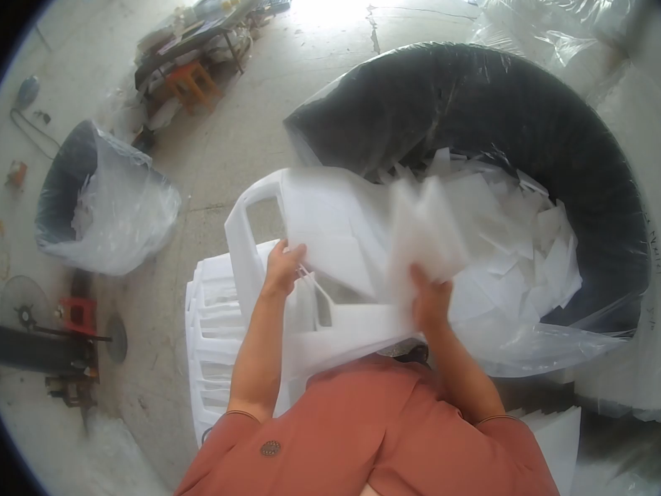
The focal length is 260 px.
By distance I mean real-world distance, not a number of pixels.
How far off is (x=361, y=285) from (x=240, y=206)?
16.08 inches

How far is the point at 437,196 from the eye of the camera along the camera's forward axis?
338 mm

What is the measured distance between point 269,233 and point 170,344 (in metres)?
1.088

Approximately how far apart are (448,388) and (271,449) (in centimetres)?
28.7

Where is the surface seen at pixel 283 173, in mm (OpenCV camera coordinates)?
(-127, -197, 656)

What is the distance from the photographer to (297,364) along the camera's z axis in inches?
18.58

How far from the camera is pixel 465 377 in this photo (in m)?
0.339

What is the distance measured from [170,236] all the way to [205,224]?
32.6 cm

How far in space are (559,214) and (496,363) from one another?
647 millimetres

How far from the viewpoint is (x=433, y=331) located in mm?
379

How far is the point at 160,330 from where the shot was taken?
1.512 metres

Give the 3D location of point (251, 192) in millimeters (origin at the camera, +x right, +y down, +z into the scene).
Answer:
(-223, -153, 684)

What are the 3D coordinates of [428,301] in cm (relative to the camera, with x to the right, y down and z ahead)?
(15.4, 8.5, 38.0)

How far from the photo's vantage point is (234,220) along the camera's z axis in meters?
0.696

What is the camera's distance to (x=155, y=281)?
5.288 feet

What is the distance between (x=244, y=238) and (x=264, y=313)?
0.892 feet

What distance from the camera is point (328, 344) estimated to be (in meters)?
0.450

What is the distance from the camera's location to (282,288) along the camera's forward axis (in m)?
0.481
